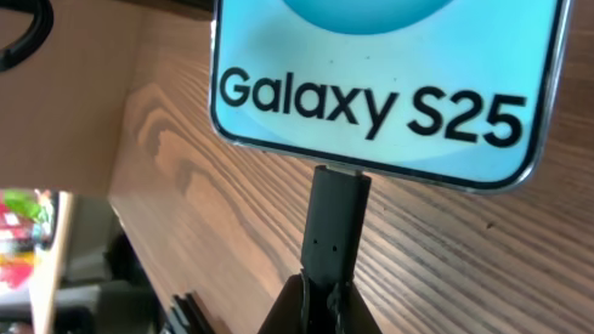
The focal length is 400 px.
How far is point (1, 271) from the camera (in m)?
1.782
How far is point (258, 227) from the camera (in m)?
0.333
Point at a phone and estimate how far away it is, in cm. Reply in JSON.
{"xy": [389, 35], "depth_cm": 7.3}
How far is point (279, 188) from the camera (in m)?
0.314
